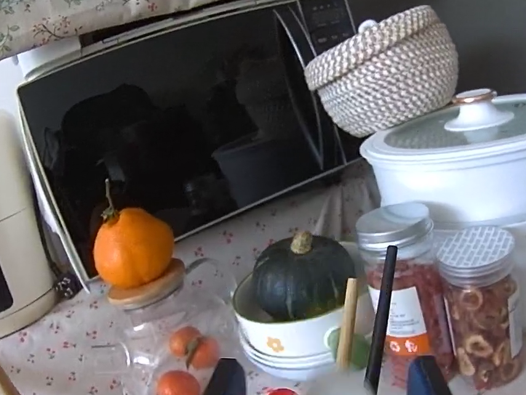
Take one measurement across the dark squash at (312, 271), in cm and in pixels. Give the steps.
Physical size ≈ 9.8 cm
Edges: (254, 293), (350, 258)
Size in the image = √((350 - 254)² + (293 - 258)²) = 102 px
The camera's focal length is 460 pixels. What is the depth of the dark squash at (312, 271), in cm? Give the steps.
Depth = focal length × physical size / size in the image = 460 × 9.8 / 102 = 44.2 cm
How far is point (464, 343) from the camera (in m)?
0.340
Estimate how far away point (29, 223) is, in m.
0.525
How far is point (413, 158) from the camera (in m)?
0.352
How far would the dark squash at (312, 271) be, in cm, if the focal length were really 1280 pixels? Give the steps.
Depth = focal length × physical size / size in the image = 1280 × 9.8 / 102 = 123.0 cm
